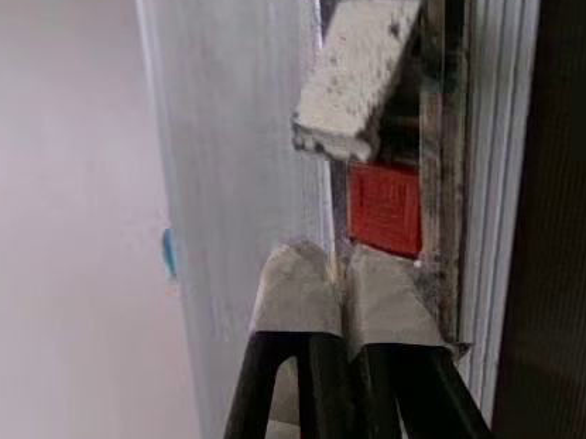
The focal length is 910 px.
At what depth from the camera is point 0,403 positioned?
28.87 inches

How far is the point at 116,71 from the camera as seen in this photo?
47.7 centimetres

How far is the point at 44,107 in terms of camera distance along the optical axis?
521mm

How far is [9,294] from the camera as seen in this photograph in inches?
25.25

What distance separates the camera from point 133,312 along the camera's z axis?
57.4cm

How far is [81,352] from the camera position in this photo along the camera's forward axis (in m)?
0.629

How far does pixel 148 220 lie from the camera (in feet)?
1.709

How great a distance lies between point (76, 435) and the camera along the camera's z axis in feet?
2.258
